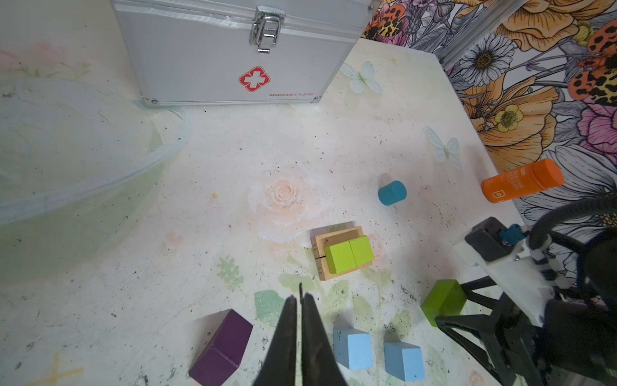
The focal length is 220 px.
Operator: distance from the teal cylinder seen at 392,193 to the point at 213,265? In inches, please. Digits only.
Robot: 10.3
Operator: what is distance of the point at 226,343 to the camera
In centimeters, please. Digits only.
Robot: 19.3
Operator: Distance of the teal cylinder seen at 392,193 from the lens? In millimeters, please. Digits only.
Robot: 330
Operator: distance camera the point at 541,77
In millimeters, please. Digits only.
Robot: 515
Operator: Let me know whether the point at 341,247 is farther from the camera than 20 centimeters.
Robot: yes
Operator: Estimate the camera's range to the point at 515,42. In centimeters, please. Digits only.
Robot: 54.5
